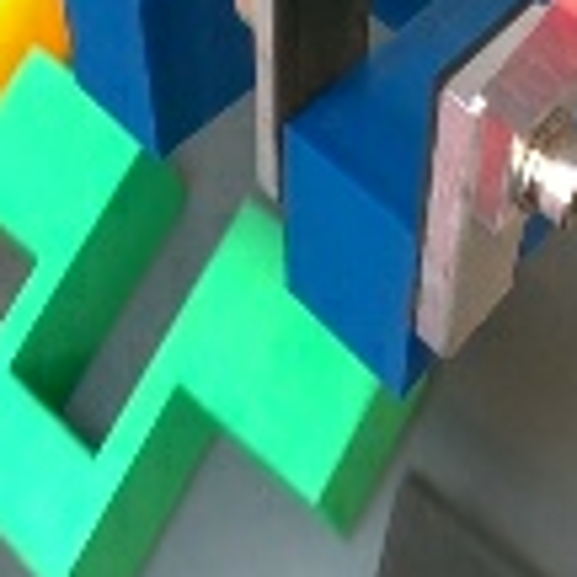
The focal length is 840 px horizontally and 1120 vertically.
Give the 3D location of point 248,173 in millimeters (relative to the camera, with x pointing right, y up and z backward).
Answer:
(-13, 29, -292)

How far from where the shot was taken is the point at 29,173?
27.9 cm

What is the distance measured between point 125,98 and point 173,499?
0.10 meters

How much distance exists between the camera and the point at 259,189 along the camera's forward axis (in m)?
0.29

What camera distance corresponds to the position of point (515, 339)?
0.800 feet

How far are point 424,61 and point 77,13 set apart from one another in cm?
8.4

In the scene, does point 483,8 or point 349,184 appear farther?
point 483,8

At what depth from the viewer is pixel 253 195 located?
28.8 cm

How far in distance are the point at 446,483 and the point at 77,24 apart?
0.13 metres

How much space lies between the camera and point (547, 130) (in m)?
0.12

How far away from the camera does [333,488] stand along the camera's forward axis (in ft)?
0.72

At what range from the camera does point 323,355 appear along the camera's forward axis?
22.6cm

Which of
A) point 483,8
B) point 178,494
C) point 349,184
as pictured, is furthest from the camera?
point 178,494

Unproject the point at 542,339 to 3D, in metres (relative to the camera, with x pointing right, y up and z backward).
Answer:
(0.074, -0.011, -0.242)

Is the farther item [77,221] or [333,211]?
[77,221]

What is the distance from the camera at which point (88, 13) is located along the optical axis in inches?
7.76

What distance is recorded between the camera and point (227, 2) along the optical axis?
0.20 metres

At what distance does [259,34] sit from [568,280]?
0.13 m

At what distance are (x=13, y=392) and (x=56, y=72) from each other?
0.09 metres

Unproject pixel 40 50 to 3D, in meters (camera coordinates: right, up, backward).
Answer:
(-0.085, 0.061, -0.298)

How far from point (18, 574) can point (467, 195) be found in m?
0.20

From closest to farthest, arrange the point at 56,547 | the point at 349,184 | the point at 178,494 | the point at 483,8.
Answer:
the point at 349,184, the point at 483,8, the point at 56,547, the point at 178,494

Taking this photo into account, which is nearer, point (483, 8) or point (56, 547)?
point (483, 8)
